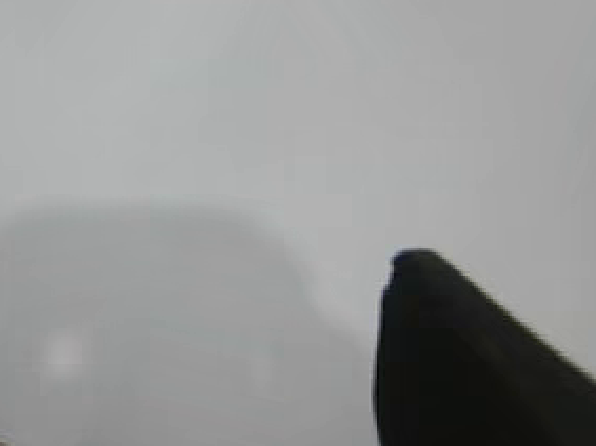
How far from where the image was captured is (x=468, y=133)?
1.122 feet

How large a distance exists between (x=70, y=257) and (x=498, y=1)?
0.169m

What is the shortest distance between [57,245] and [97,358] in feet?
0.121

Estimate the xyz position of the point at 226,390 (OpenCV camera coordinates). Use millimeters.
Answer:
(-21, 48, 304)

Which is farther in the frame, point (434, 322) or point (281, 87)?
point (281, 87)

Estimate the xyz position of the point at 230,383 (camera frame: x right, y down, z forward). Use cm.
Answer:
(-2.0, 4.6, 30.4)

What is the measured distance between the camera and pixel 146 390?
0.300 m

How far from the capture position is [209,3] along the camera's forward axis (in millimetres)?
344

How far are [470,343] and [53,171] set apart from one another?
0.238m

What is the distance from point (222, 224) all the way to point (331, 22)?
0.082 meters

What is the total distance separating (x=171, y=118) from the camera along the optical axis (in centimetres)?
32.9

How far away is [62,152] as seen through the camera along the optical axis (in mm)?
320

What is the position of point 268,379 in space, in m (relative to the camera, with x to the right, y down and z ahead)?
(-0.009, 0.045, 0.306)

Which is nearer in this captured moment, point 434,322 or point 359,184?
point 434,322

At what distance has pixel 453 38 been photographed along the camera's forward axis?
35.3cm

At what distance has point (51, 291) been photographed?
1.003ft

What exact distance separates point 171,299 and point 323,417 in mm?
55

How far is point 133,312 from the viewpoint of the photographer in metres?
0.307

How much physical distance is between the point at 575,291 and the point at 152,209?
0.129m

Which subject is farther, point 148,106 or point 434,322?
point 148,106

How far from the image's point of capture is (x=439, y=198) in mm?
333
